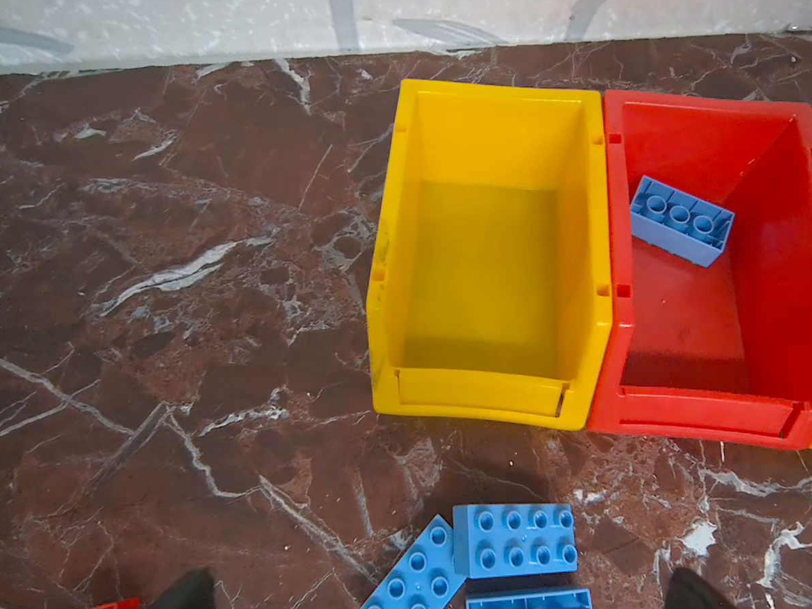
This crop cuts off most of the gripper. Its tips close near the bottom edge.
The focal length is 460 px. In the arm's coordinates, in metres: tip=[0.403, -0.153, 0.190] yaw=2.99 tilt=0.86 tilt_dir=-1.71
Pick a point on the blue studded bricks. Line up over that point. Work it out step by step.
Blue studded bricks: at (515, 541)
Going straight down, the gripper lands at: (438, 564)
Error right in the picture ≈ 0.041 m
Error up in the picture ≈ 0.010 m
Picture right, in the arm's axes = (cos(yaw), sin(yaw)) = (cos(2.99), sin(2.99)) = (-0.989, 0.151)
Picture up, in the arm's axes = (-sin(yaw), cos(yaw)) = (-0.151, -0.989)
Move = error right · picture right + error up · picture up = 0.041 · (-0.989, 0.151) + 0.010 · (-0.151, -0.989) = (-0.042, -0.004) m
Target = tip + move = (0.403, -0.153) + (-0.042, -0.004) = (0.361, -0.157) m
Distance to move = √((-0.042)² + (-0.004)²) = 0.042 m
Already lined up (within 0.02 m)? 0.042 ≥ 0.02, so no
